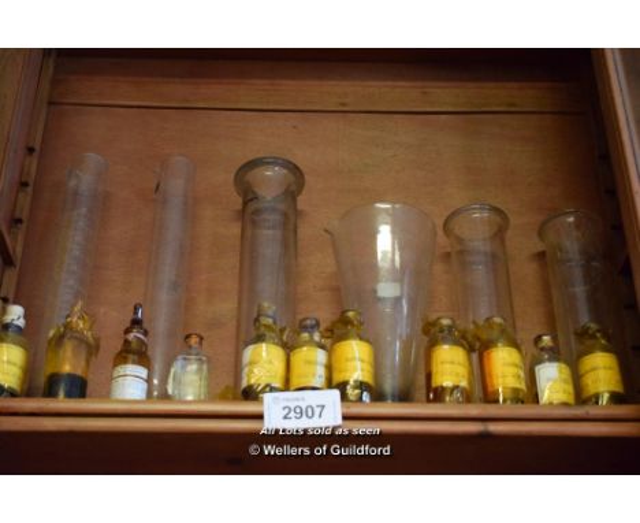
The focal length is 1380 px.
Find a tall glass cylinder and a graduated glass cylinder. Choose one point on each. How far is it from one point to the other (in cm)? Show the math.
Tall glass cylinder: at (170, 269), depth ≈ 164.0 cm
Graduated glass cylinder: at (70, 253), depth ≈ 163.8 cm
Difference in the image plane ≈ 11.9 cm
Depth difference = 164.0 − 163.8 = 0.2 cm
Total distance = √(difference in the image plane² + depth difference²) = √(11.9² + 0.2²) = 11.9 cm
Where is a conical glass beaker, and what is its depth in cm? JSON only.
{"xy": [387, 285], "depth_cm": 155.1}
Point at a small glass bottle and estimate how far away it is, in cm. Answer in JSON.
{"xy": [131, 362], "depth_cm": 149.3}
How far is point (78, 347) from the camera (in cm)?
150.4
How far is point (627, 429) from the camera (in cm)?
142.3
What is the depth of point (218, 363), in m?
1.642
